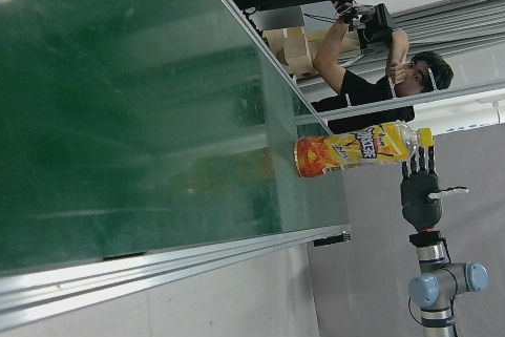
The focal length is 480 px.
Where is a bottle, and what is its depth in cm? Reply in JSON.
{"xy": [392, 142], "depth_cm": 85.6}
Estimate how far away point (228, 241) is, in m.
0.405
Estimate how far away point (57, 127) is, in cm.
20.6
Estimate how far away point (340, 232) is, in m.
1.247
